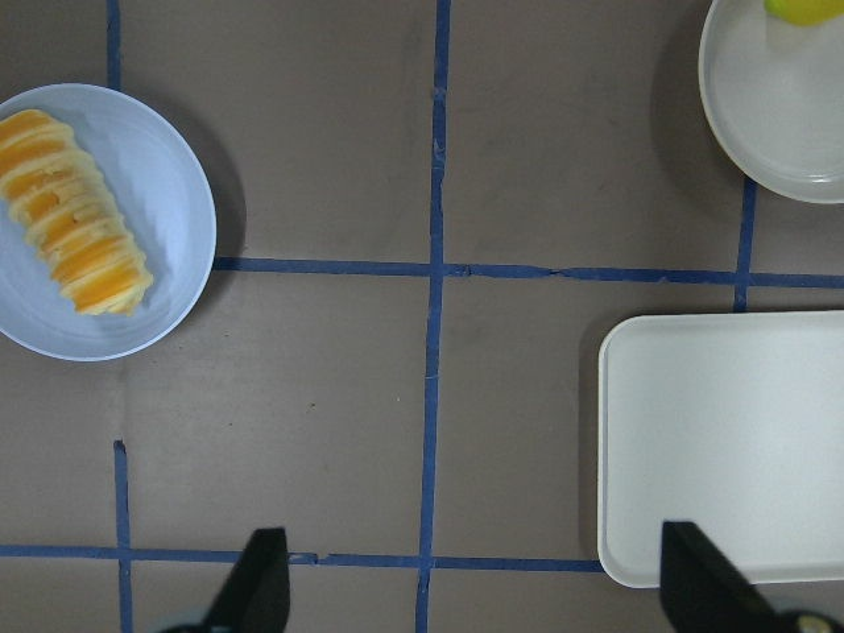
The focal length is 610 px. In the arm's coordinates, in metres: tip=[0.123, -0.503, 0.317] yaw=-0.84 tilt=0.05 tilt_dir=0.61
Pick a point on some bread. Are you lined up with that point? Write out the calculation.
Bread: pixel (73, 212)
Spot straight below the gripper: (439, 366)
Error right in the image ≈ -0.252 m
Error up in the image ≈ 0.120 m
Image right, in the arm's axes = (cos(yaw), sin(yaw)) = (cos(-0.84), sin(-0.84)) = (0.667, -0.745)
Image up, in the arm's axes = (-sin(yaw), cos(yaw)) = (0.745, 0.667)
Move = error right × image right + error up × image up = -0.252 × (0.667, -0.745) + 0.120 × (0.745, 0.667) = (-0.079, 0.268) m
New position = tip + move = (0.123, -0.503) + (-0.079, 0.268) = (0.044, -0.235) m
Distance to move = √((-0.079)² + 0.268²) = 0.279 m
Lined up (within 0.02 m)? 0.279 ≥ 0.02, so no
